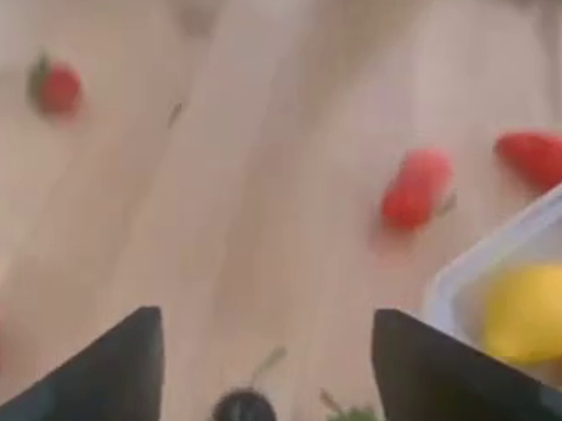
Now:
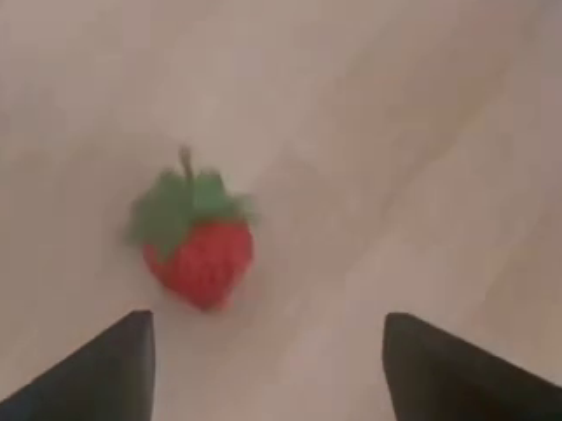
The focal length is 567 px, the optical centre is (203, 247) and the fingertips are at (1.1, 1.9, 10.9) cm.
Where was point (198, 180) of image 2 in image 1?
out of view
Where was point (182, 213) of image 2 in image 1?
out of view
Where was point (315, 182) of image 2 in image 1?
[46, 269]
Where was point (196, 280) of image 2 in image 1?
out of view
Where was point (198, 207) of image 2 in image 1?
out of view
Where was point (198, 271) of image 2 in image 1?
out of view
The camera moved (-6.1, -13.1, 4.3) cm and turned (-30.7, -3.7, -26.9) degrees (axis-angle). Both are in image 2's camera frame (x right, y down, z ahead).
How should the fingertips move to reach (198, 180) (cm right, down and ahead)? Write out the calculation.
In image 1: out of view, so can't triangulate
Depth: about 16.3 cm
Right of the camera = (x - centre x) * depth / focal length = (198 - 203) * 16.3 / 567 = -0.1 cm
Down from the camera = (y - centre y) * depth / focal length = (180 - 247) * 16.3 / 567 = -1.9 cm
From the fingertips = (right, down, depth) - fingertips = (-0.1, -1.9, 16.3) - (1.1, 1.9, 10.9) = (-1.2, -3.8, 5.4) cm
Between the fingers? no
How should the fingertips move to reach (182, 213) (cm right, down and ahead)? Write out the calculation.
In image 1: out of view, so can't triangulate
Depth: about 15.6 cm
Right of the camera = (x - centre x) * depth / focal length = (182 - 203) * 15.6 / 567 = -0.6 cm
Down from the camera = (y - centre y) * depth / focal length = (213 - 247) * 15.6 / 567 = -0.9 cm
From the fingertips = (right, down, depth) - fingertips = (-0.6, -0.9, 15.6) - (1.1, 1.9, 10.9) = (-1.7, -2.8, 4.7) cm
Between the fingers? no
